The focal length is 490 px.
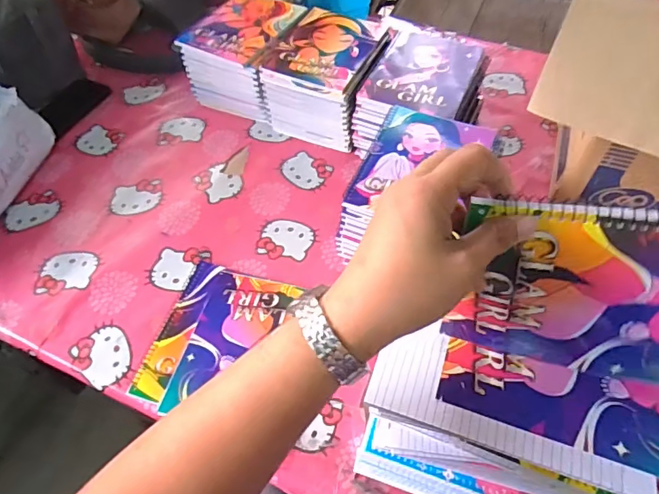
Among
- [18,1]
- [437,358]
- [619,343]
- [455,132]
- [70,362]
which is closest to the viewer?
[619,343]

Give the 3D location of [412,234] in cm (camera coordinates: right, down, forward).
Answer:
(4.4, -0.7, 25.8)

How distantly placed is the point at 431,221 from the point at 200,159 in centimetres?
63.9

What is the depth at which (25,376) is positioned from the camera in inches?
48.11

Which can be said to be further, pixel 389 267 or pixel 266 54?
pixel 266 54

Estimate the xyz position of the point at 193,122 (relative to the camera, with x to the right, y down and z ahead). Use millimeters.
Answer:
(-246, -225, 877)

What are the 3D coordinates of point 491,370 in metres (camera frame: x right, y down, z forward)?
(0.125, 0.095, 0.378)

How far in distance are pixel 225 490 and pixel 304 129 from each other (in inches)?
25.92

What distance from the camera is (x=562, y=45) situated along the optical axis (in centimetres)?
53.7

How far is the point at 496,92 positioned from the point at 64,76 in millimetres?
806

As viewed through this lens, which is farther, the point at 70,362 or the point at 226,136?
the point at 226,136

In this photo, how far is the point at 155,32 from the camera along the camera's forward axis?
3.730 ft

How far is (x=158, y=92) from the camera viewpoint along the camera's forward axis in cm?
92.4

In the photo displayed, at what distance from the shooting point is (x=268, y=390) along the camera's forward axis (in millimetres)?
259

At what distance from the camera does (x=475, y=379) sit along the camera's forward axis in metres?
0.373

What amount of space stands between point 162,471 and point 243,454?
0.143ft

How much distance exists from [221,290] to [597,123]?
0.500m

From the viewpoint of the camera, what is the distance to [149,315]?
64.4 centimetres

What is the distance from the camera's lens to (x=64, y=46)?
35.20 inches

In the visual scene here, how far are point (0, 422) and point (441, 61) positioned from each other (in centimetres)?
129.6

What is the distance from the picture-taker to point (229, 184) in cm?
78.1

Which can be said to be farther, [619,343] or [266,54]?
[266,54]

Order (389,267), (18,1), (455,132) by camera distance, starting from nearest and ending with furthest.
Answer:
(389,267), (455,132), (18,1)
